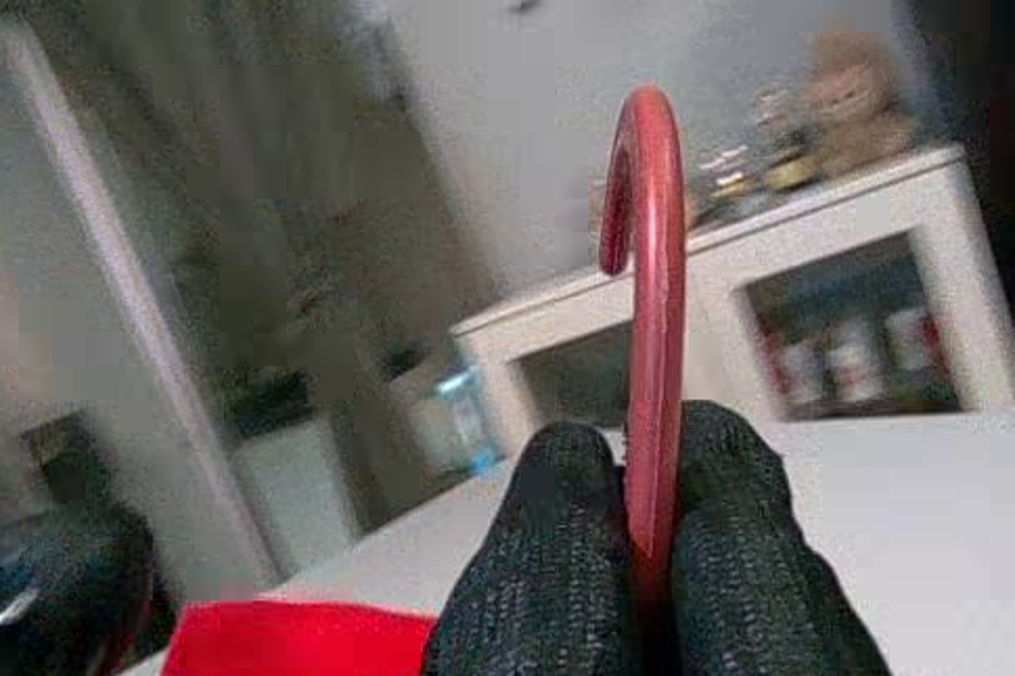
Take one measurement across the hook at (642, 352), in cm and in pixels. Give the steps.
Physical size ≈ 5.1 cm
Opposite edges: (642, 86), (642, 601)
Size in pixels = 601 - 86 = 515 px
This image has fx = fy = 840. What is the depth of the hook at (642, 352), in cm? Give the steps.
Depth = focal length × physical size / size in pixels = 840 × 5.1 / 515 = 8.3 cm
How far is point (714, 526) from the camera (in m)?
0.071
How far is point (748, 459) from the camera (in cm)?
8.1
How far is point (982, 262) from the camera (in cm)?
103.6
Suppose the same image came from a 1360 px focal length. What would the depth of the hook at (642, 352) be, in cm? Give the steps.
Depth = focal length × physical size / size in pixels = 1360 × 5.1 / 515 = 13.5 cm
